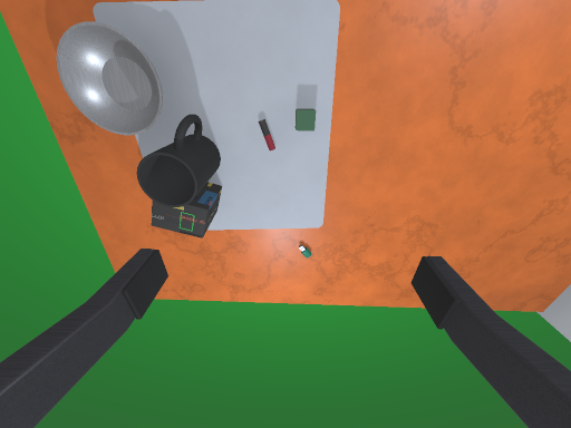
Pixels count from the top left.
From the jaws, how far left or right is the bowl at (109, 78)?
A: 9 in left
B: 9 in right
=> A
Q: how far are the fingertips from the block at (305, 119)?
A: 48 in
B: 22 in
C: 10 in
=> C
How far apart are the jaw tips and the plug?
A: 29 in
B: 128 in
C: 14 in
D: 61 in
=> C
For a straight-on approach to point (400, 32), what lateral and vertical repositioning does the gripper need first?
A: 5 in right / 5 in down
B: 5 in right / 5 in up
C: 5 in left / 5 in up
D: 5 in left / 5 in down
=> B
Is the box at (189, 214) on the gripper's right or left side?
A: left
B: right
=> A
